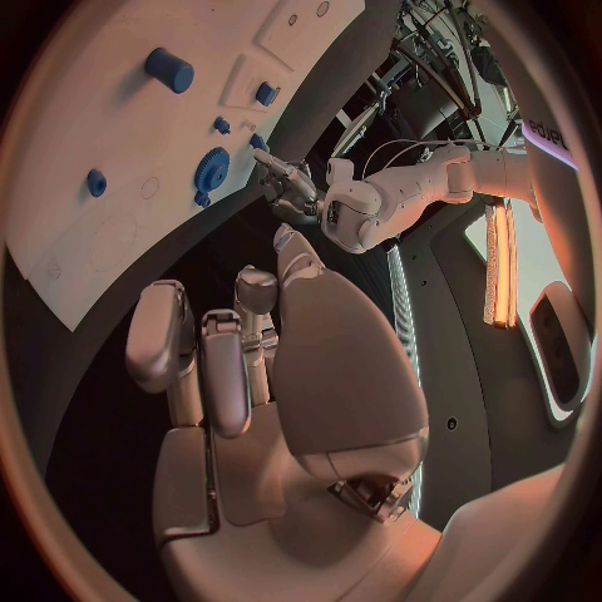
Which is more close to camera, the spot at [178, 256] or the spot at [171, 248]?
the spot at [171, 248]
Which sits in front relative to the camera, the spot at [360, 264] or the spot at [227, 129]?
the spot at [227, 129]
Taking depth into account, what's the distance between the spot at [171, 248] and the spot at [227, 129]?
roughly 20.1 cm
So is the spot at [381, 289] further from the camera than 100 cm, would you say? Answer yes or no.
yes
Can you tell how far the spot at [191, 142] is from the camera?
roughly 13.5 cm
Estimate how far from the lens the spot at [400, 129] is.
roughly 155.7 cm
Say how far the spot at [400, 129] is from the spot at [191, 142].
roughly 267.2 cm
